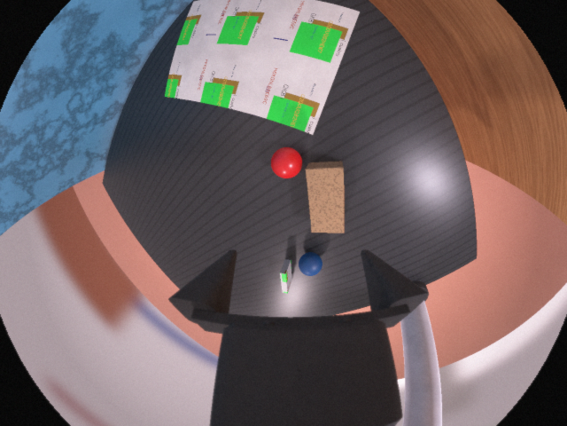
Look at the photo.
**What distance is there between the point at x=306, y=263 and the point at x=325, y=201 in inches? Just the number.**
4.6

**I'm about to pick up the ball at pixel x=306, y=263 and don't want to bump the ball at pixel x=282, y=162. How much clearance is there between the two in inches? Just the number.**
5.4

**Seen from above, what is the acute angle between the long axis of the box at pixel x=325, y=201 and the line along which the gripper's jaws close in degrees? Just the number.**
81

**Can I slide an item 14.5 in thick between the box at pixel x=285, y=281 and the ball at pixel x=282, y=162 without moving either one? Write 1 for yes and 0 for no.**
0

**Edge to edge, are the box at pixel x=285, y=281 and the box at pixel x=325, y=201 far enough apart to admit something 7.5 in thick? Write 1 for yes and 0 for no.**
0

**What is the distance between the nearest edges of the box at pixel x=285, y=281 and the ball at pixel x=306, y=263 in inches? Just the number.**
0.9

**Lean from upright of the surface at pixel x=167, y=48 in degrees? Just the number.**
90

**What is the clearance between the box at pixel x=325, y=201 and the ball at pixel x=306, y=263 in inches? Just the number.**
2.3

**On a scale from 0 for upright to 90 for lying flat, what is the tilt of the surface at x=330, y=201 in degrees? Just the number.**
90

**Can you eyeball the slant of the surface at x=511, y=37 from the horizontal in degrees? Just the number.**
90

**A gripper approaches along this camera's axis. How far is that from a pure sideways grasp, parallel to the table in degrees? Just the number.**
58

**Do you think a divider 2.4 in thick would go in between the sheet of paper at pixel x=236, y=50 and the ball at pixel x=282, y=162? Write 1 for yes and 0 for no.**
0

